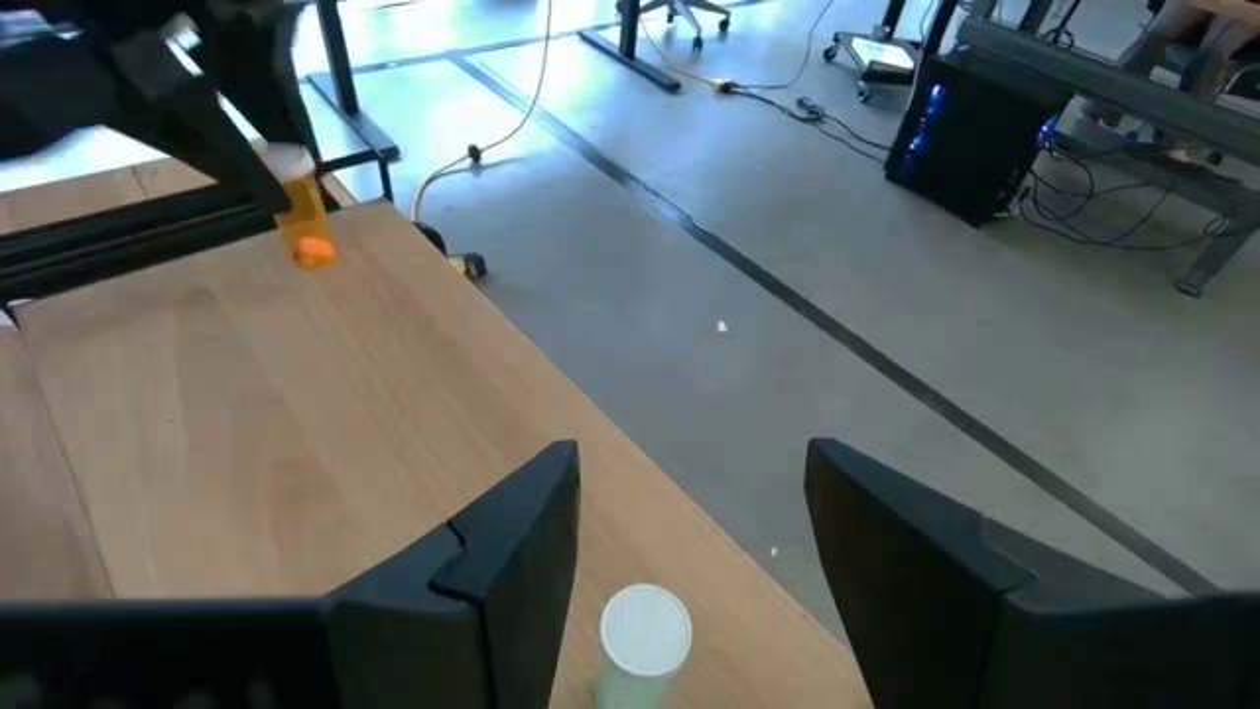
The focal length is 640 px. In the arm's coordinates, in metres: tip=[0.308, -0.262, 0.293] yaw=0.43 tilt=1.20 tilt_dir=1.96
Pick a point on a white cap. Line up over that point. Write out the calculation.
White cap: pixel (644, 623)
Where the gripper would land: (644, 676)
Gap right in the picture: about 0.000 m
Gap up in the picture: about 0.013 m
Picture right, in the arm's axes = (cos(yaw), sin(yaw)) = (cos(0.43), sin(0.43)) = (0.909, 0.417)
Picture up, in the arm's axes = (-sin(yaw), cos(yaw)) = (-0.417, 0.909)
Move = gap right * picture right + gap up * picture up = 0.000 * (0.909, 0.417) + 0.013 * (-0.417, 0.909) = (-0.005, 0.012) m
Goal = tip + move = (0.308, -0.262) + (-0.005, 0.012) = (0.303, -0.250) m
Length of the move = sqrt((-0.005)^2 + 0.012^2) = 0.013 m
Already lined up (within 0.02 m)? 0.013 < 0.02, so yes
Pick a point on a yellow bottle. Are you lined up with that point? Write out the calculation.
Yellow bottle: pixel (290, 164)
Where the gripper would land: (644, 676)
Gap right in the picture: about -0.186 m
Gap up in the picture: about 0.237 m
Picture right, in the arm's axes = (cos(yaw), sin(yaw)) = (cos(0.43), sin(0.43)) = (0.909, 0.417)
Picture up, in the arm's axes = (-sin(yaw), cos(yaw)) = (-0.417, 0.909)
Move = gap right * picture right + gap up * picture up = -0.186 * (0.909, 0.417) + 0.237 * (-0.417, 0.909) = (-0.268, 0.138) m
Goal = tip + move = (0.308, -0.262) + (-0.268, 0.138) = (0.040, -0.124) m
Length of the move = sqrt((-0.268)^2 + 0.138^2) = 0.301 m
Lined up (within 0.02 m)? 0.301 >= 0.02, so no
